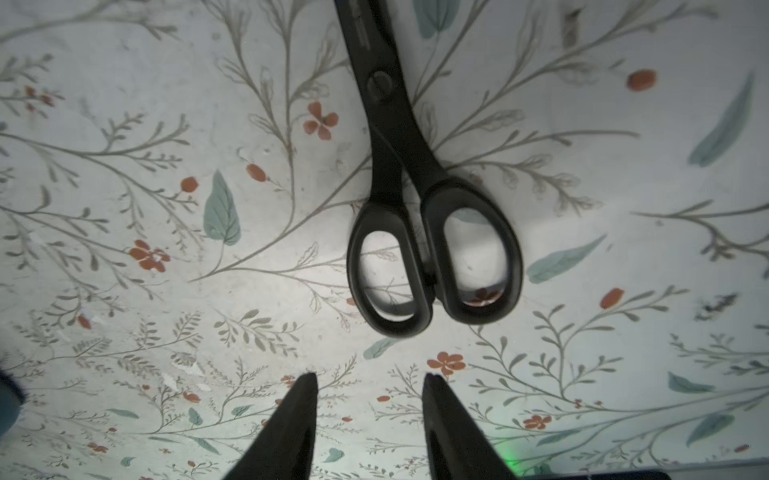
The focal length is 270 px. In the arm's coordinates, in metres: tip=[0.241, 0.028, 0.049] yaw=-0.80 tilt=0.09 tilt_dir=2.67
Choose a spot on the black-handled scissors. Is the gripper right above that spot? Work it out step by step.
Black-handled scissors: pixel (399, 147)
Spot straight below the gripper: (382, 297)
Offset right in the image ≈ 0.005 m
Offset up in the image ≈ 0.070 m
Image right, in the arm's axes = (cos(yaw), sin(yaw)) = (cos(-0.80), sin(-0.80)) = (0.697, -0.717)
Image up, in the arm's axes = (-sin(yaw), cos(yaw)) = (0.717, 0.697)
Move = offset right · image right + offset up · image up = 0.005 · (0.697, -0.717) + 0.070 · (0.717, 0.697) = (0.054, 0.045) m
Target = tip + move = (0.241, 0.028) + (0.054, 0.045) = (0.295, 0.073) m
Length of the move = √(0.054² + 0.045²) = 0.070 m
Lined up (within 0.02 m)? 0.070 ≥ 0.02, so no
